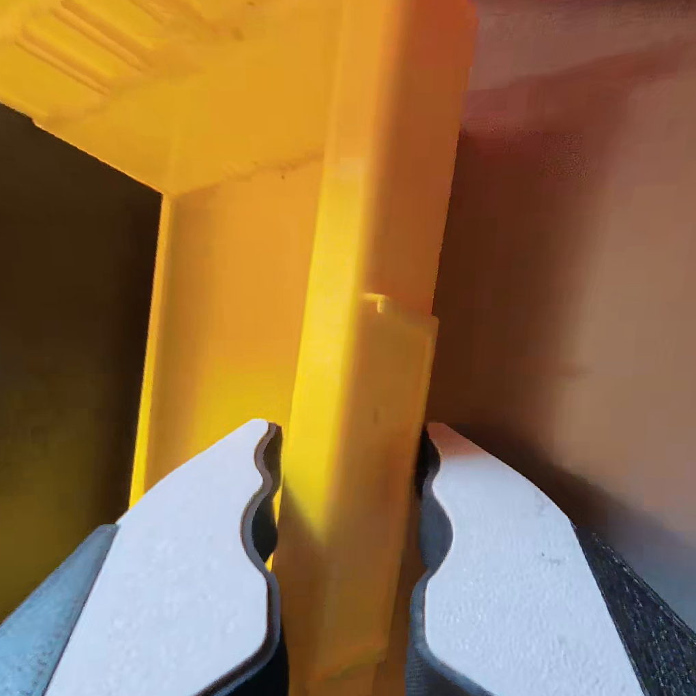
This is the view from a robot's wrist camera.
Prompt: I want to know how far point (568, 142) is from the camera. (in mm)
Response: The depth is 141mm.

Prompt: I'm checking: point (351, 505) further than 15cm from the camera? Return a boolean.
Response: false

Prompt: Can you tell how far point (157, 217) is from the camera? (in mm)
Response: Estimated at 234mm.

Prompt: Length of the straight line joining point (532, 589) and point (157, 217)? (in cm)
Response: Around 21cm, point to point.

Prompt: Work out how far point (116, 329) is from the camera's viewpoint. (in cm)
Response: The depth is 22cm.

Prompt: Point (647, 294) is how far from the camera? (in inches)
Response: Point (647, 294) sits about 5in away.

